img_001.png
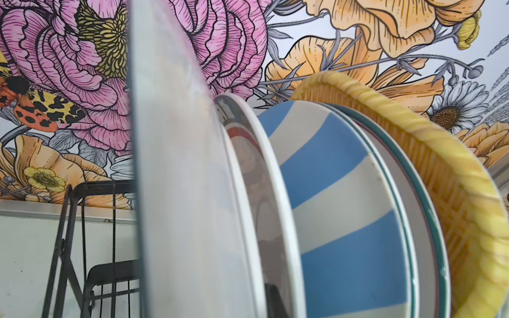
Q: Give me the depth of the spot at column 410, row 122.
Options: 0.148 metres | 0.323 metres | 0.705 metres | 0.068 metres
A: 0.148 metres
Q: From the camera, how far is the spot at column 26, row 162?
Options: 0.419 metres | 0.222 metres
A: 0.419 metres
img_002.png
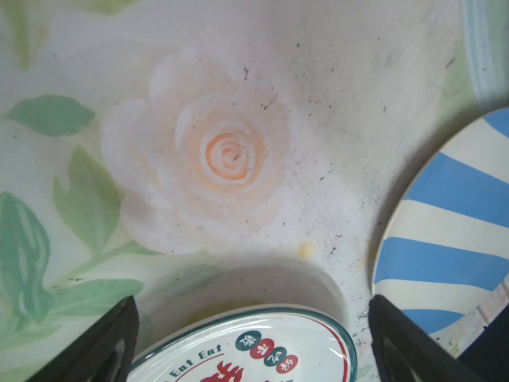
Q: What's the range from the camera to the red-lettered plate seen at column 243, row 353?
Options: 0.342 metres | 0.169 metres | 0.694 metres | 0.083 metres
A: 0.169 metres
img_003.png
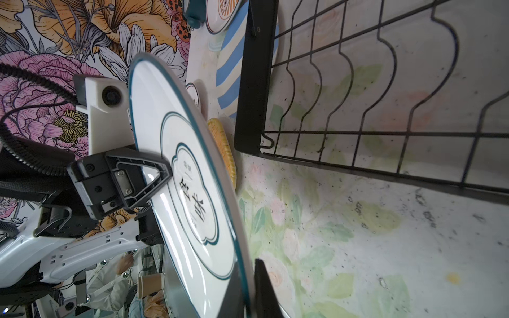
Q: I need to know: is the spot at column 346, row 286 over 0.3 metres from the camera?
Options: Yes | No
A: No
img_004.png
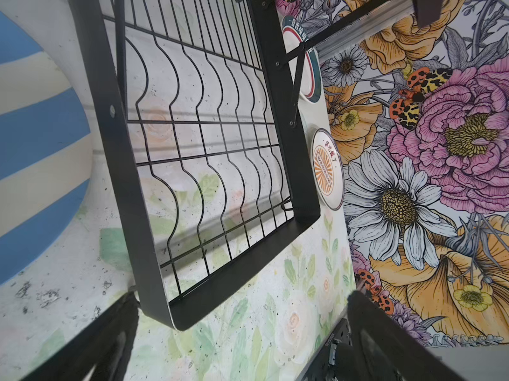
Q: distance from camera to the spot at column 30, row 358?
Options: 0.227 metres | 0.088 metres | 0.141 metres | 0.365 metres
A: 0.141 metres
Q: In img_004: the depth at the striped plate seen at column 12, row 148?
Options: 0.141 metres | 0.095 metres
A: 0.141 metres
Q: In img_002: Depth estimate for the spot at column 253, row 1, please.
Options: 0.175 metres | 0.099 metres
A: 0.099 metres
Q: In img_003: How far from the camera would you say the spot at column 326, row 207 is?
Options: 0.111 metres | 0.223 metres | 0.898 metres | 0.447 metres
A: 0.223 metres
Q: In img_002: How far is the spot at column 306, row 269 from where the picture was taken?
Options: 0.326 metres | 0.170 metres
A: 0.170 metres
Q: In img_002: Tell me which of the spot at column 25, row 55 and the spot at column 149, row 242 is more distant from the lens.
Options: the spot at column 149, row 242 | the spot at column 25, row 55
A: the spot at column 149, row 242
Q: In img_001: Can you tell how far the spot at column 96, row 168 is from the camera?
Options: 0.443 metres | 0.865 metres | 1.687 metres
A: 0.443 metres
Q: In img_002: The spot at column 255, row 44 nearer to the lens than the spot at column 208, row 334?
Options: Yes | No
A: Yes
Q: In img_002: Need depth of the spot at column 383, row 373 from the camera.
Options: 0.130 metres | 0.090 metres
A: 0.090 metres
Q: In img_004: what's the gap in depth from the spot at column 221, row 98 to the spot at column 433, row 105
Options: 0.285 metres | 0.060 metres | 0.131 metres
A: 0.285 metres
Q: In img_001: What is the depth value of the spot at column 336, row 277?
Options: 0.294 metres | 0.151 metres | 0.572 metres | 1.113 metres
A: 0.151 metres
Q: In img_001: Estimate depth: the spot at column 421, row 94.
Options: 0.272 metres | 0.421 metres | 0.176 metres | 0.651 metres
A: 0.421 metres
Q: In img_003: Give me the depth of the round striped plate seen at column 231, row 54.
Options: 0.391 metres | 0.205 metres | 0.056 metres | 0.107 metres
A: 0.391 metres
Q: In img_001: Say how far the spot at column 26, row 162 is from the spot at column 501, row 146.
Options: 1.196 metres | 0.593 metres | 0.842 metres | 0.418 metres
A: 0.842 metres
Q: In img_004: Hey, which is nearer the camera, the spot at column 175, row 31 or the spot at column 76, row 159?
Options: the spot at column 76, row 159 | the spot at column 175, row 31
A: the spot at column 76, row 159
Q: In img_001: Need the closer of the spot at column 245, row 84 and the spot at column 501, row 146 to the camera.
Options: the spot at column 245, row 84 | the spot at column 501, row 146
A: the spot at column 245, row 84
